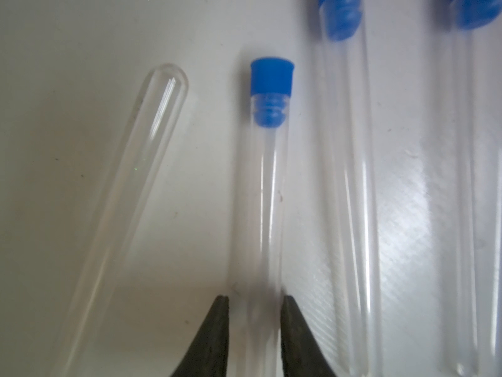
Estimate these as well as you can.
In the tool frame, the blue stopper at x=344, y=21 is offset from the fingertips by 3.2 cm right, 10.4 cm up and 3.1 cm forward.
